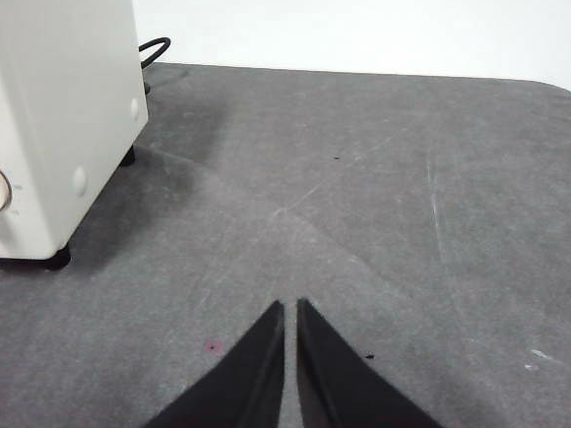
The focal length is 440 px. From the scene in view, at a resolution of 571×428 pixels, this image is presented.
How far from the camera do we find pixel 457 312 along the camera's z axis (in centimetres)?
28.2

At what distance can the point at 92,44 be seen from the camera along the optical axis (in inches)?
11.43

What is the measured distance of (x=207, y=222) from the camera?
349mm

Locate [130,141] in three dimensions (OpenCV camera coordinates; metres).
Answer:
(-0.131, -0.062, 0.376)

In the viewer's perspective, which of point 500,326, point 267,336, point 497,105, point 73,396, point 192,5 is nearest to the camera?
point 267,336

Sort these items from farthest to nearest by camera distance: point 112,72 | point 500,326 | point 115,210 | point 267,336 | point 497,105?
1. point 497,105
2. point 115,210
3. point 112,72
4. point 500,326
5. point 267,336

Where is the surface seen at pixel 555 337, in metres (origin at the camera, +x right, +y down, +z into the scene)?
(0.163, 0.075, 0.269)

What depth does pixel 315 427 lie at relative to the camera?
92 mm

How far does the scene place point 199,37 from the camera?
0.666 m

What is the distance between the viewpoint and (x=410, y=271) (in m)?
0.313

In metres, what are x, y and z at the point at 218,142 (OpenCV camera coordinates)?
(-0.071, -0.076, 0.466)

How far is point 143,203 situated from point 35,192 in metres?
0.129

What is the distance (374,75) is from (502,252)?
429mm

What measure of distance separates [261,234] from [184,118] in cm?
23.5

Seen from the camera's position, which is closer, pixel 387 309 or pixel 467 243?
pixel 387 309

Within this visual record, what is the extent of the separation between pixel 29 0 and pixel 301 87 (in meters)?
0.439

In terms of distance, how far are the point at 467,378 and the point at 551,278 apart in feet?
0.394

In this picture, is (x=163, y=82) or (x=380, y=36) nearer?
(x=163, y=82)

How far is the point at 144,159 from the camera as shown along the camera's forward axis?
0.426 metres

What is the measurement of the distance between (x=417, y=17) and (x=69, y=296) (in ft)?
1.933

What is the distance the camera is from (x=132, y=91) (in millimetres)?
373

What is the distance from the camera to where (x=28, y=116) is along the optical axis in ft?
0.736

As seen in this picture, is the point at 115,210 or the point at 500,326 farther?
the point at 115,210
